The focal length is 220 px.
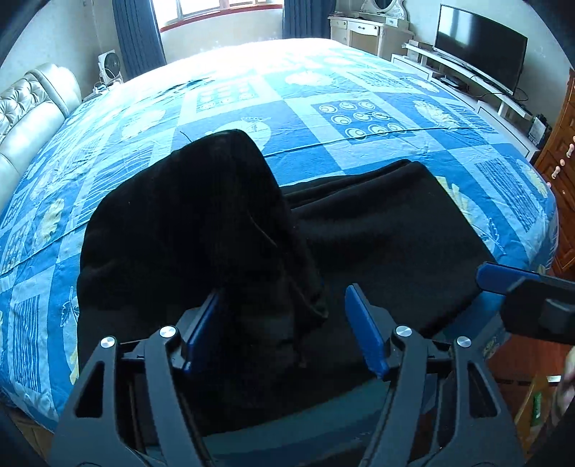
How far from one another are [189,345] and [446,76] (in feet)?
6.909

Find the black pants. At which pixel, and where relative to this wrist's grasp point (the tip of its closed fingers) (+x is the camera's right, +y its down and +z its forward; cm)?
(359, 244), offset (5.6, -2.5, 3.2)

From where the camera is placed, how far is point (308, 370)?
0.129 meters

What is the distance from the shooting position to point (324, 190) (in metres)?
0.192

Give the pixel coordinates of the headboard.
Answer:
(32,108)

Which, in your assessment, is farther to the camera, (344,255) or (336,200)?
(336,200)

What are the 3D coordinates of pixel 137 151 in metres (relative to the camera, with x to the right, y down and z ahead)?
(-0.276, -0.151, 0.324)

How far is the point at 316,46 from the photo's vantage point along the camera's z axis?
33.59 inches

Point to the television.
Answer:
[482, 54]

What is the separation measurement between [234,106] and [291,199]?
0.323m

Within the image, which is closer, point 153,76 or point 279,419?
point 279,419

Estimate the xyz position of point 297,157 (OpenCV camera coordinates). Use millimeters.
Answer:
(14, -96, 275)

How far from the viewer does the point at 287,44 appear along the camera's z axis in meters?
0.929

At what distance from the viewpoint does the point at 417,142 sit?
0.299 metres

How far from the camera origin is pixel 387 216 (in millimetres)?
173

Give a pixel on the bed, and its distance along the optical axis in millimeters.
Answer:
[323, 119], 337 millimeters

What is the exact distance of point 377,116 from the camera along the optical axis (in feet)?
1.138

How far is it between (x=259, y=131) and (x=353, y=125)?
0.504 ft

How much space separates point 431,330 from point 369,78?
26.12 inches

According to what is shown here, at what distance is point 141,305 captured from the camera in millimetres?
132

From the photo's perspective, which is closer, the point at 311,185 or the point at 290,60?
the point at 311,185
